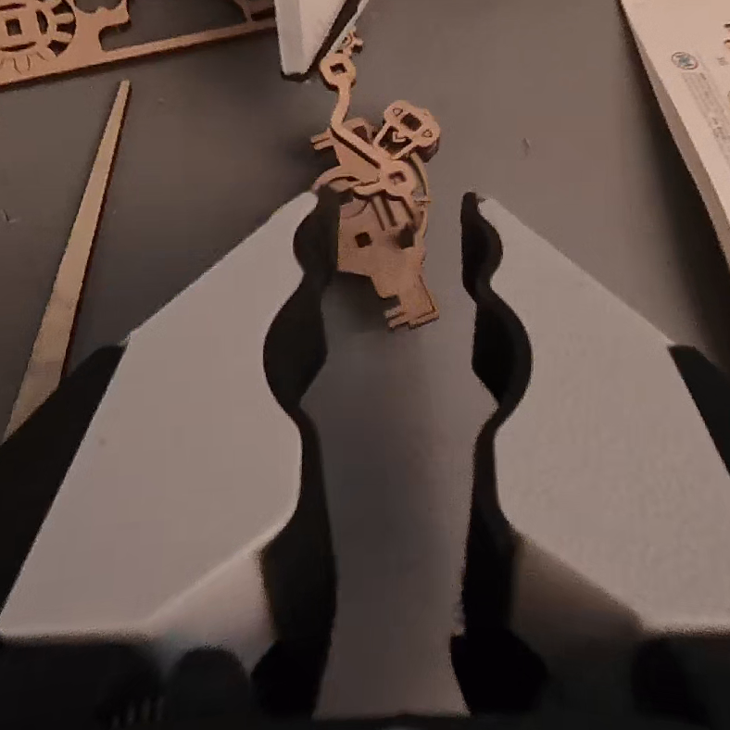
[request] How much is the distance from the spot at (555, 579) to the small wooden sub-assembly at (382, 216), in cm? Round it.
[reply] 12 centimeters
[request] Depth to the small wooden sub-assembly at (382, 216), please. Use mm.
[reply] 173 millimeters
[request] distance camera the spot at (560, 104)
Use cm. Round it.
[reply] 20 centimeters
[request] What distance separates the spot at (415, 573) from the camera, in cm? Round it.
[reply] 16 centimeters
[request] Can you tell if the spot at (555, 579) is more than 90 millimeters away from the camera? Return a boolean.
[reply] False
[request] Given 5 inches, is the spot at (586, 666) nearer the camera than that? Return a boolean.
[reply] True
